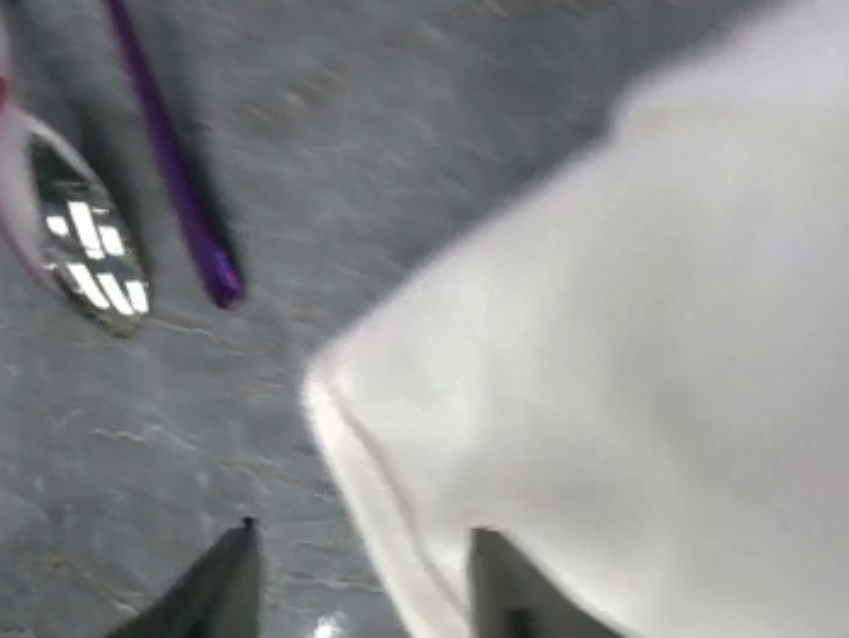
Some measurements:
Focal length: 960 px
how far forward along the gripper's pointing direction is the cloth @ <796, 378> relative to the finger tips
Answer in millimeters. Looks like 20 mm.
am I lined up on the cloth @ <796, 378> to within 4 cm no
